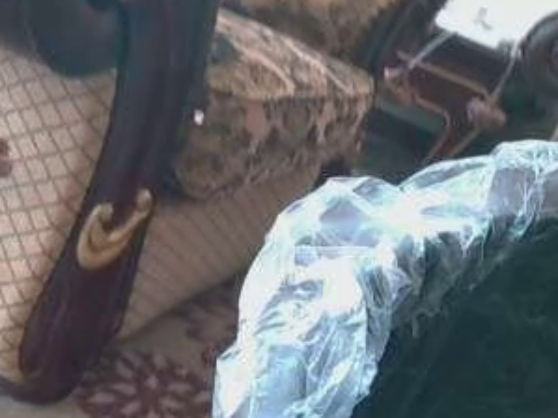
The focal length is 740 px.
How far back from the lens is the surface at [27, 97]? Tell me briefly.
I'd estimate 806 mm.
How far back from the lens is the surface at [325, 97]? Tell me briefly.
I'd estimate 1150 mm.
How far back from the lens is the surface at [75, 351]? Tell me briefly.
I'd estimate 913 mm.
How far back from the lens is the surface at [30, 181]? Tell me briefly.
I'd estimate 822 mm.
How far back from the lens is the surface at [12, 122]? Tell me briefly.
I'd estimate 816 mm.
How far back from the lens is the surface at [88, 122]? Tell me briefly.
I'd estimate 796 mm.
